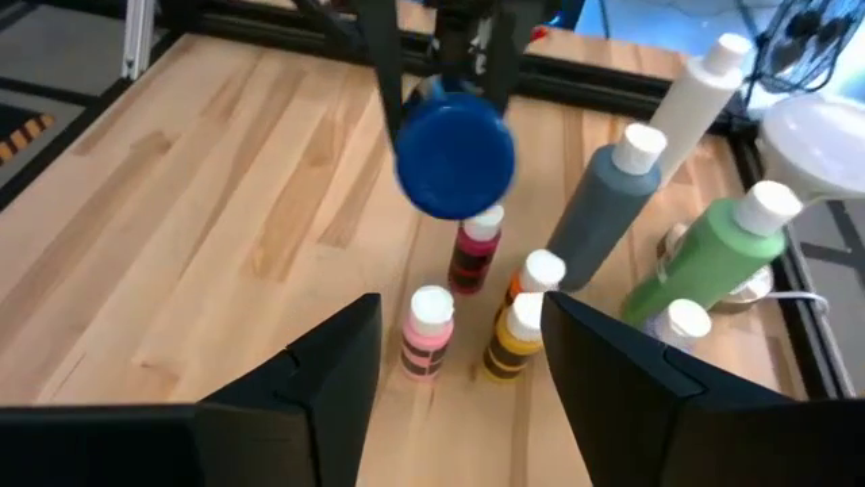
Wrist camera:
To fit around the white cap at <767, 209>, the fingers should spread 0.034 m.
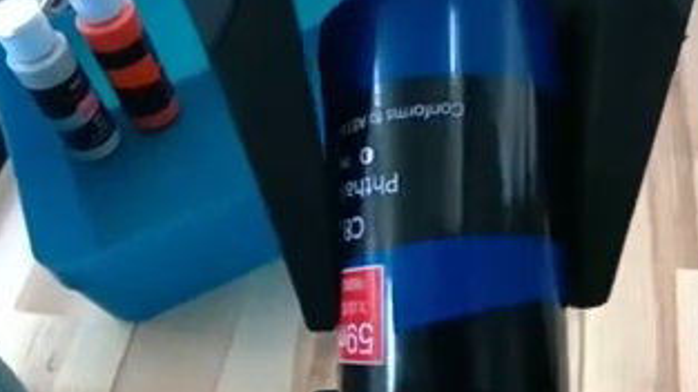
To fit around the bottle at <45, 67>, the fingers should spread 0.030 m.
